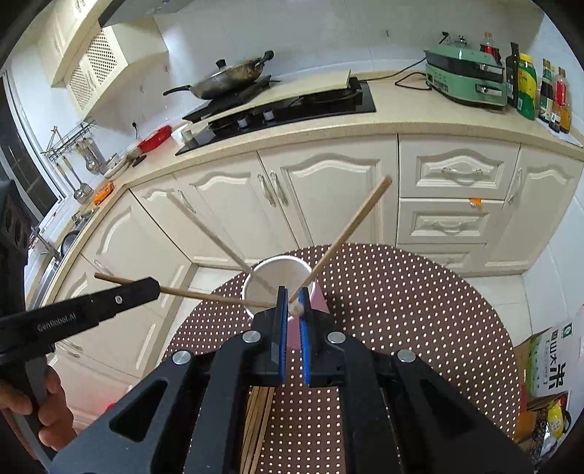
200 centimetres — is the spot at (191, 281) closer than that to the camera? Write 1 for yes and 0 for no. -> 1
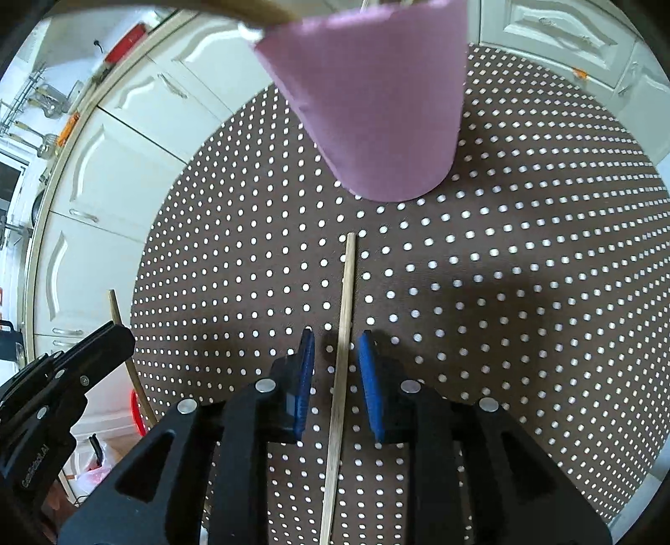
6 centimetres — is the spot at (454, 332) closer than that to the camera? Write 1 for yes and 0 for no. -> 0
